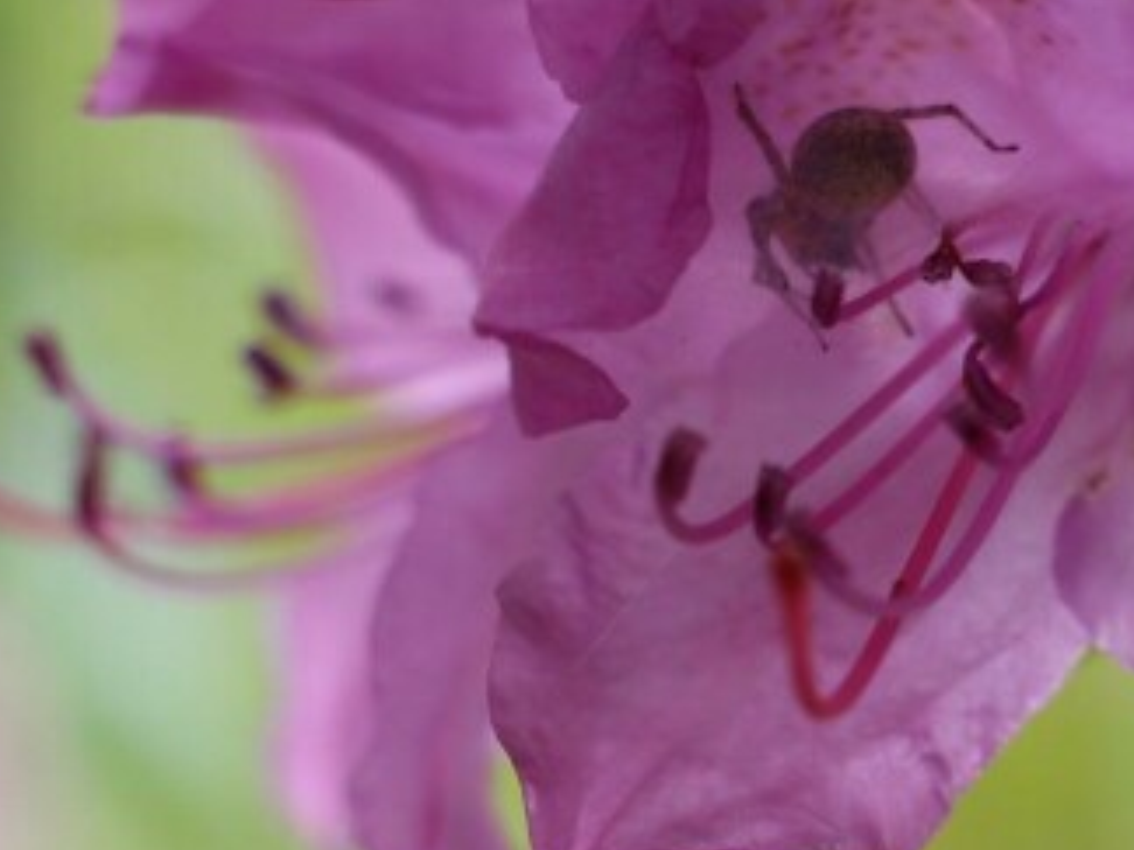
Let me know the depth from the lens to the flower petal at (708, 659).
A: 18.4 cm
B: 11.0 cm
A
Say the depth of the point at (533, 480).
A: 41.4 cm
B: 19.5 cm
B
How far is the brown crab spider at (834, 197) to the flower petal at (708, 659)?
1.7 cm.
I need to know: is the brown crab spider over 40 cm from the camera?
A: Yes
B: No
B
